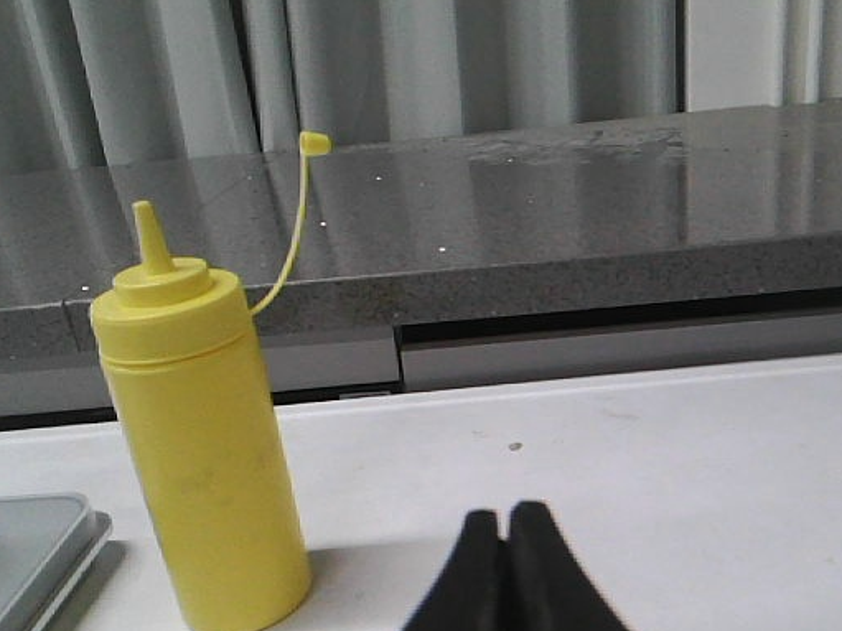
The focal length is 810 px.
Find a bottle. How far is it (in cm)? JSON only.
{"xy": [183, 364], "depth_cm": 32.5}
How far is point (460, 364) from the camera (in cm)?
61.5
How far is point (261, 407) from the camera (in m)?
0.357
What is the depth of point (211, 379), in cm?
33.2
